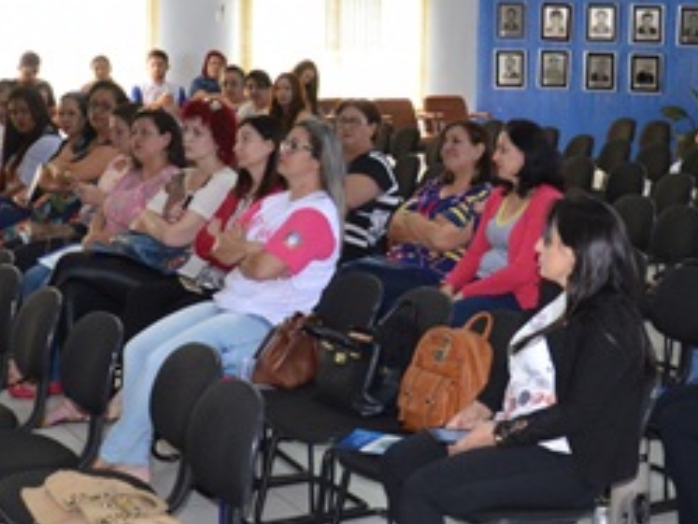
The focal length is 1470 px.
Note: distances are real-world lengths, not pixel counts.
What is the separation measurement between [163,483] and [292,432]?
1107 millimetres

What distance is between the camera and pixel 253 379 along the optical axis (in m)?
5.09

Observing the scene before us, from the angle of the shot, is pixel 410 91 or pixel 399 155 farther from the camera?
pixel 410 91

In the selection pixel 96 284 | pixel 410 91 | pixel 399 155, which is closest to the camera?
pixel 96 284

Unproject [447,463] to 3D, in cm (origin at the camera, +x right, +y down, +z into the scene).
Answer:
(27, 54, 398)

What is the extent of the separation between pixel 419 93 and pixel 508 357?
12.0 m

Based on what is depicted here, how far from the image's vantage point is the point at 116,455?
5.24 meters

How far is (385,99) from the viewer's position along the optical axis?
15.6 metres

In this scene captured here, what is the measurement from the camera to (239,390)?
3786 millimetres

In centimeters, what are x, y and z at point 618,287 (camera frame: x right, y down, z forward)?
(73, 7, 395)

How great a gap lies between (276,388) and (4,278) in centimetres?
107

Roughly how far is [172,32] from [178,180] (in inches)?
316

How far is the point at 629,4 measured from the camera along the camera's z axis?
15927 mm

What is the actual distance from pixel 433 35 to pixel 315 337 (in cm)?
1141

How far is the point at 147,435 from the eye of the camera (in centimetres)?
531

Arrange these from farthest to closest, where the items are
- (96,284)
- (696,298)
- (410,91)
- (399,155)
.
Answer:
(410,91), (399,155), (96,284), (696,298)

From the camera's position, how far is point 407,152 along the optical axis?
11316 mm

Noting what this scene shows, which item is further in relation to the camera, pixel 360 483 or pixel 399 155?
pixel 399 155

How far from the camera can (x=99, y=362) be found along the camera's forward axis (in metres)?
4.52

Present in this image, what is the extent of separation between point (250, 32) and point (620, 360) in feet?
37.5

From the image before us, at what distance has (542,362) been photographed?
13.2 feet

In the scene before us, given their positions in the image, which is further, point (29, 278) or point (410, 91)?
point (410, 91)

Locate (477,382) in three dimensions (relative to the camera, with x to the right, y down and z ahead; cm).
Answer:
(38, 35, 431)
